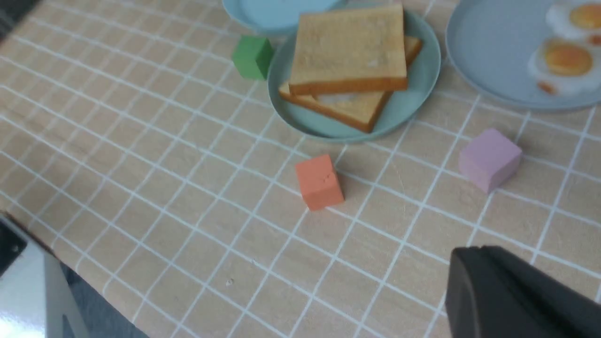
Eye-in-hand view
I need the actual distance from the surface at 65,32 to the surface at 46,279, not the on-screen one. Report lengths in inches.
16.1 inches
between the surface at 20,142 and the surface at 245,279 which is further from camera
The surface at 20,142
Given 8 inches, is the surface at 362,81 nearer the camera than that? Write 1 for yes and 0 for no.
0
